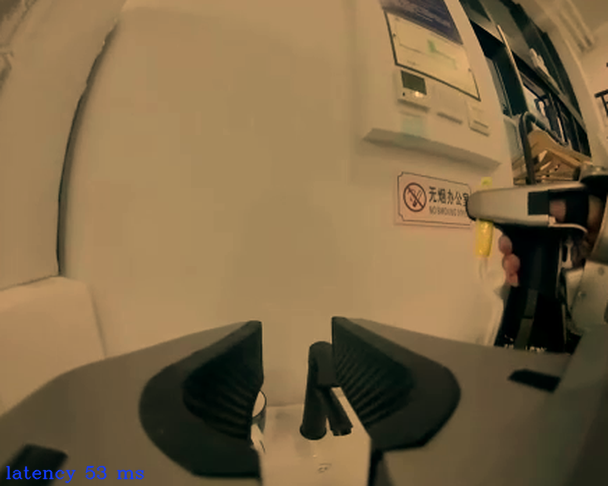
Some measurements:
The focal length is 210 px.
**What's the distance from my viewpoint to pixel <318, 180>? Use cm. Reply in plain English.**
Roughly 38.3 centimetres from the viewpoint.

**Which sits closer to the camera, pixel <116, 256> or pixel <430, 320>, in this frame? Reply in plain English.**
Pixel <116, 256>, it seems.

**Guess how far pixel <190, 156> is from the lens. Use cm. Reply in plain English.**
Roughly 32.6 centimetres.

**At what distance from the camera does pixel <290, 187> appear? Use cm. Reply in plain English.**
The depth is 37.2 centimetres.

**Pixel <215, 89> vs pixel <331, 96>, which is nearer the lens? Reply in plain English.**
Pixel <215, 89>, I think.

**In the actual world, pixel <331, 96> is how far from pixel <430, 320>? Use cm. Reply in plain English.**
About 55.4 centimetres, straight-line.

